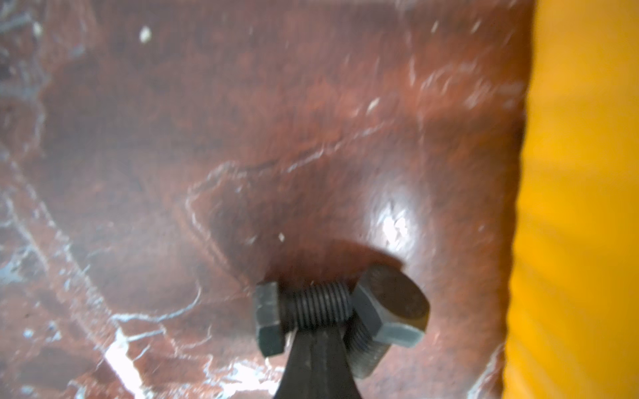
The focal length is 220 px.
Operator: What distance separates the spot at (66, 137) from the camera, in inches?
Robot: 3
Operator: Please tell me whether the spot at (178, 291) or the spot at (558, 309) is farther from the camera.
Robot: spot at (178, 291)
Operator: The spot at (328, 206) from the spot at (392, 212), distance, in inches?
Robot: 1
Operator: If I'm looking through this camera, how far away is the spot at (420, 195), in inches?
Robot: 3
